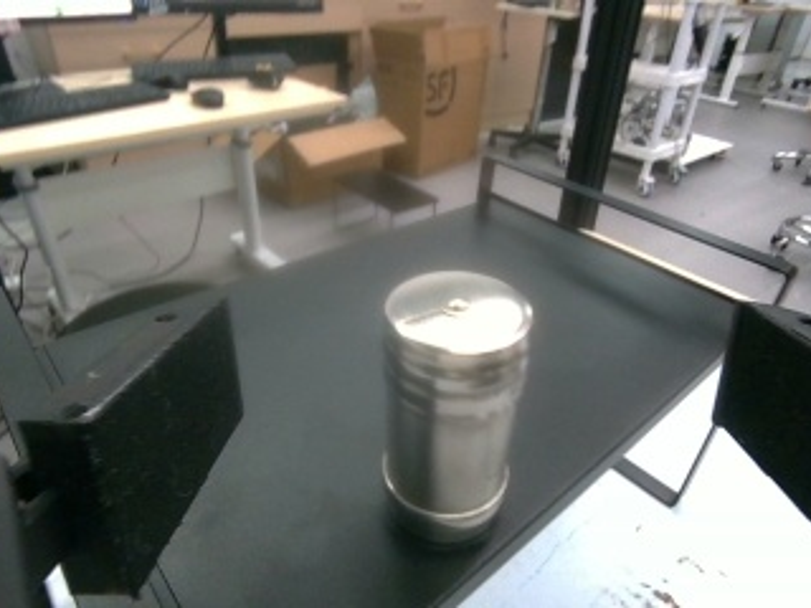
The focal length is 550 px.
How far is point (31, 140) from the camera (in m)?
1.010
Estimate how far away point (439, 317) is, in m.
0.144
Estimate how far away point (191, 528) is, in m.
0.176
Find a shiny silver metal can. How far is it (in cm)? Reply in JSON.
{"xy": [459, 315], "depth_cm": 14.5}
